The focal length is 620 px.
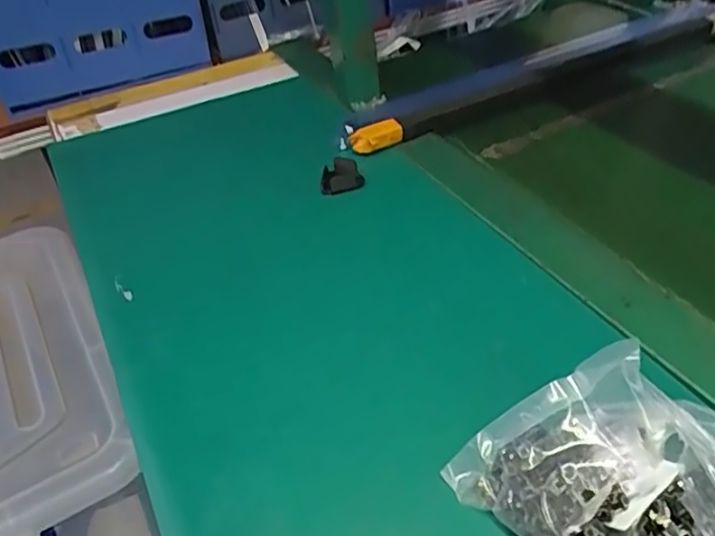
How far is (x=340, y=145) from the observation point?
2.030ft

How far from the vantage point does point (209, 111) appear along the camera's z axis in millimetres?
746

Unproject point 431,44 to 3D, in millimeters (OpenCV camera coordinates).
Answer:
(109, -331, 922)

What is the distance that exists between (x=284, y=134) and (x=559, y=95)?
1.260 ft

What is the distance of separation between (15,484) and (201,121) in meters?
0.503

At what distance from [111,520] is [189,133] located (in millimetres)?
592

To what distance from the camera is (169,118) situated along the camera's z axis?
2.288ft

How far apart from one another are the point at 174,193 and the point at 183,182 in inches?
0.71

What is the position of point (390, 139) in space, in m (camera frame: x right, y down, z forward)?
(0.032, -0.126, 0.611)

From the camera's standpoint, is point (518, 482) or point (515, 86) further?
point (515, 86)

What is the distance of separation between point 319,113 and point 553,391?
668 mm

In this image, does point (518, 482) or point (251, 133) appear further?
point (251, 133)

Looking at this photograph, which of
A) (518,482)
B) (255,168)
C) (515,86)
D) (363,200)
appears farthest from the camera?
(255,168)

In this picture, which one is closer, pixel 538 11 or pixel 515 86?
pixel 515 86

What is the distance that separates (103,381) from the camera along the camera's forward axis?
0.970 m

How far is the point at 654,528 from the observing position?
287mm

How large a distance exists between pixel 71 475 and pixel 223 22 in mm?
603

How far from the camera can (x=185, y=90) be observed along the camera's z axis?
29.12 inches

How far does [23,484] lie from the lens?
77.1 centimetres

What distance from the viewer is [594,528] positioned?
0.960ft

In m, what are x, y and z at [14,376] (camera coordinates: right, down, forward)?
(-0.482, 0.153, 0.876)

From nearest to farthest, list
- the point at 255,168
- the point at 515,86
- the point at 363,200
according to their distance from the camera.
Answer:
the point at 363,200 < the point at 515,86 < the point at 255,168

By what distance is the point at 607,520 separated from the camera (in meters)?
0.298
